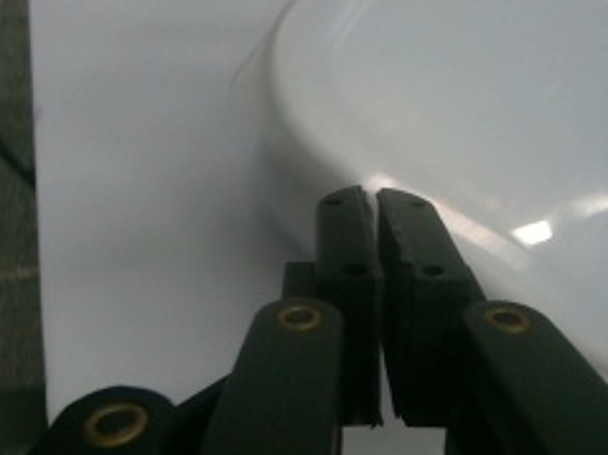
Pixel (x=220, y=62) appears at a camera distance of 19.1 centimetres.
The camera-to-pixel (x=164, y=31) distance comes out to 19.1 centimetres.
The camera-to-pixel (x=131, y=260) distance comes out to 16.2 centimetres.
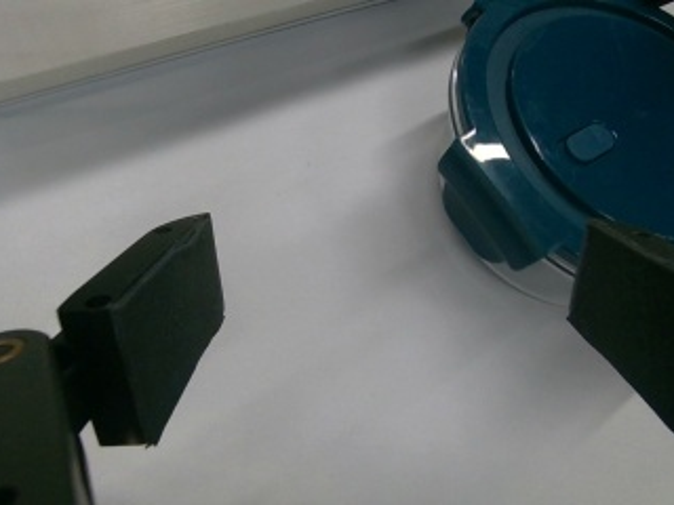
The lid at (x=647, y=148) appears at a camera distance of 16.2 centimetres.
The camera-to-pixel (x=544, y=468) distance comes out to 18.0 centimetres.
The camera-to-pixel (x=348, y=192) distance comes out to 21.7 centimetres.
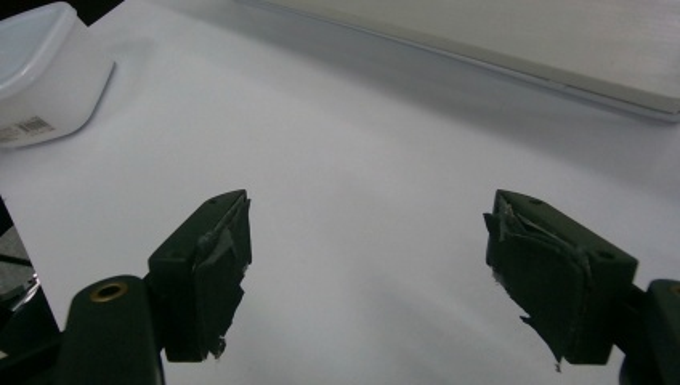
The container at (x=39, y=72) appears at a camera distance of 27.8 centimetres.
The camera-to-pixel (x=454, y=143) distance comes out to 20.8 centimetres.
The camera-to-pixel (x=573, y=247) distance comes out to 6.7 centimetres.
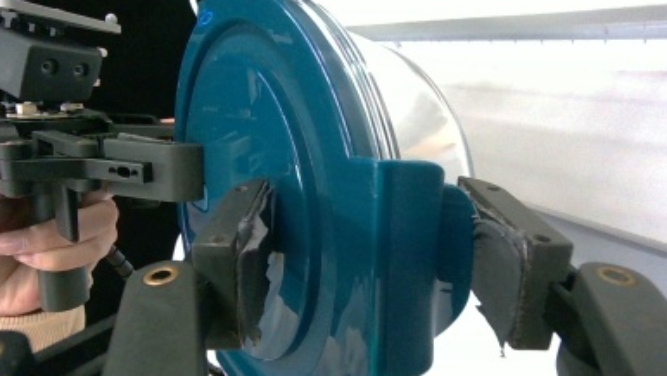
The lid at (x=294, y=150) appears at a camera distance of 8.7 centimetres.
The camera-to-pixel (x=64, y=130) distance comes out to 18.8 centimetres.
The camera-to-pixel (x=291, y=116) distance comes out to 9.0 centimetres.
